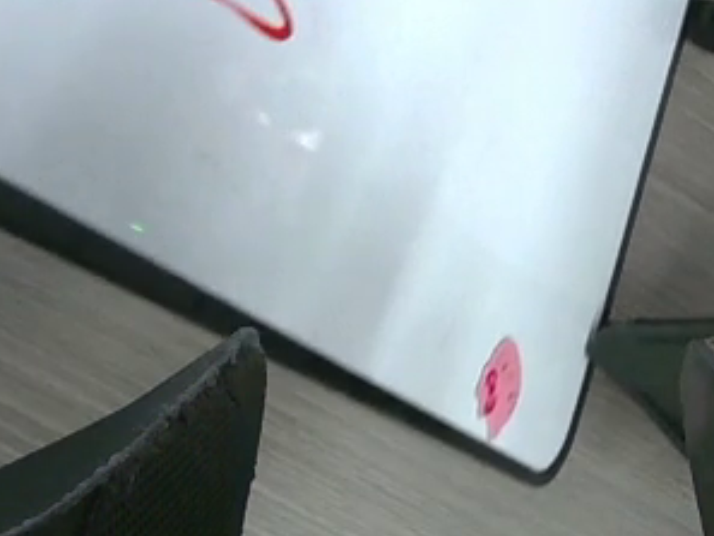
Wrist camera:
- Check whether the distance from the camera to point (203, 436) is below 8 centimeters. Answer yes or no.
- no
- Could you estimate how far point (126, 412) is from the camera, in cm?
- Roughly 11.6 centimeters.
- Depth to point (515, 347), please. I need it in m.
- 0.294 meters, roughly.
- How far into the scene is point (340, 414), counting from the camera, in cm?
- Close to 35.8 centimeters.
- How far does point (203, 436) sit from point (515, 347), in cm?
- roughly 18.5 centimeters
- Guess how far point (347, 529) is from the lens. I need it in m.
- Its depth is about 0.355 meters.
